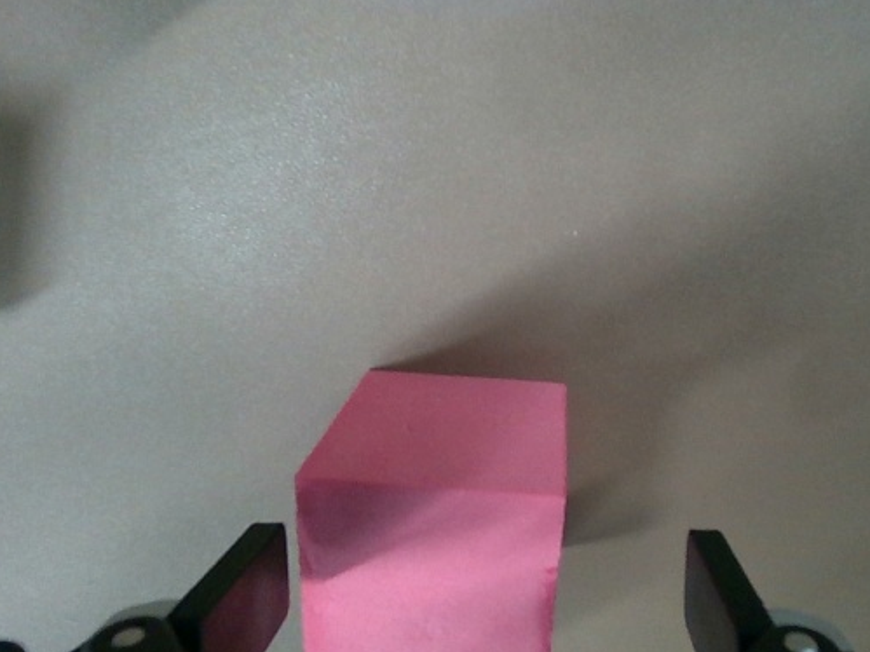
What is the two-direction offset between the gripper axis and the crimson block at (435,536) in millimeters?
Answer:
11 millimetres to the left; 13 millimetres up
